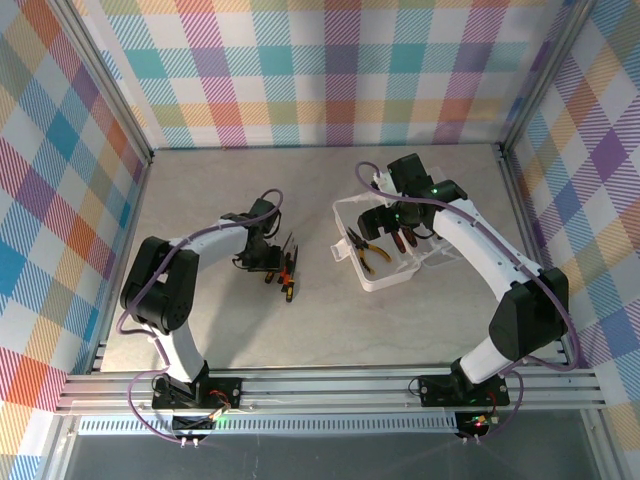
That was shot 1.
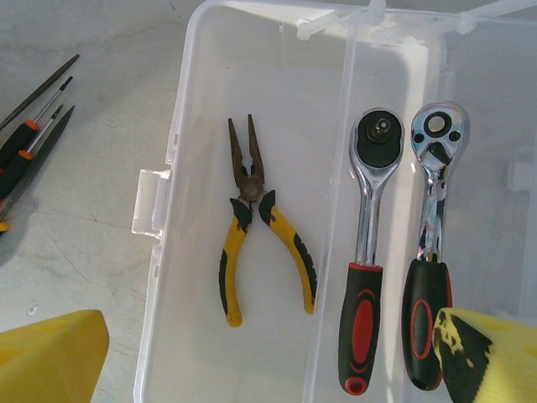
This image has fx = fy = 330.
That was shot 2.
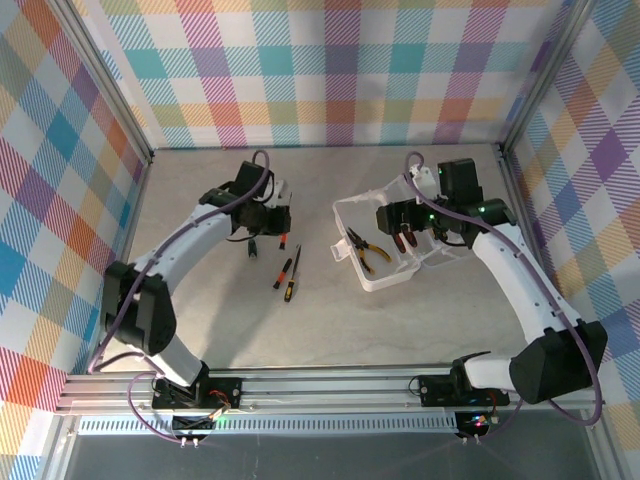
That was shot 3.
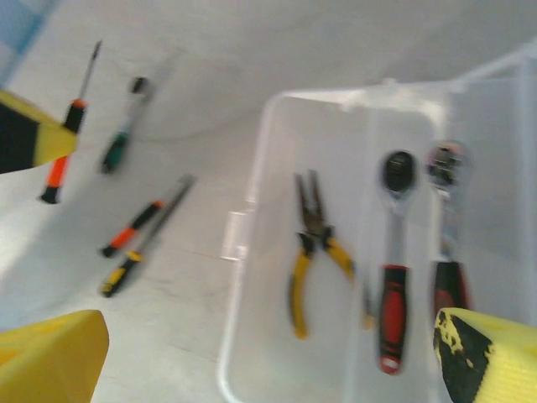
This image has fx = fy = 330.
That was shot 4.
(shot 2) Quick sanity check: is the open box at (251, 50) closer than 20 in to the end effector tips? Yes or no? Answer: yes
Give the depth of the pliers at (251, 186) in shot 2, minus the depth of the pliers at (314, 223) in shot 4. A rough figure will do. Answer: -3 in
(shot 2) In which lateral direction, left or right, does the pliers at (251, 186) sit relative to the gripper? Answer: left
